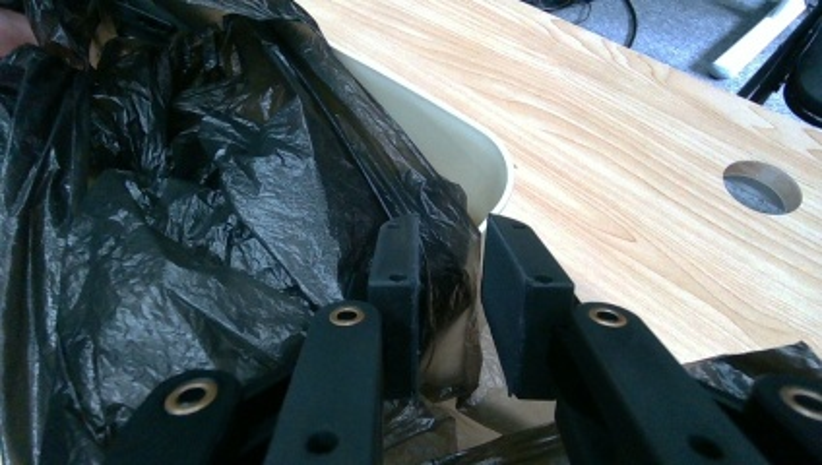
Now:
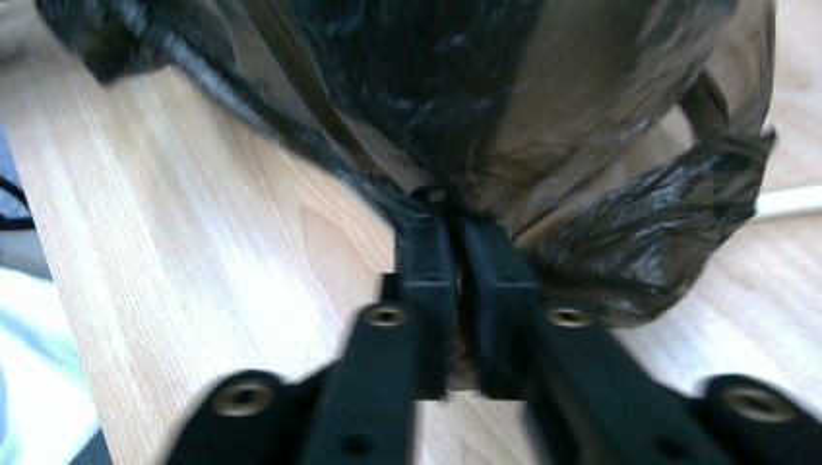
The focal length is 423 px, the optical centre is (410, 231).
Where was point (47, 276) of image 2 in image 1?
out of view
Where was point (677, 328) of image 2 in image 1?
out of view
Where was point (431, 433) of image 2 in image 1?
out of view
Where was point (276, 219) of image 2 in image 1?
out of view
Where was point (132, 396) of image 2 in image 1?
out of view
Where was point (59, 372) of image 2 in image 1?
out of view
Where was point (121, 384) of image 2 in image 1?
out of view
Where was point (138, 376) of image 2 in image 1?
out of view
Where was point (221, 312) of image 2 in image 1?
out of view
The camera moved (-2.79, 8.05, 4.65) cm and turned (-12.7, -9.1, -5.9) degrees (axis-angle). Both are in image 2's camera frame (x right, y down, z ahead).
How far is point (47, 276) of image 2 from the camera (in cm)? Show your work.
Match in image 1: out of view, so can't triangulate
Depth by eye ≈ 25.9 cm
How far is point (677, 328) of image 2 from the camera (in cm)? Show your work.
Match in image 1: out of view, so can't triangulate
Depth by eye ≈ 16.4 cm
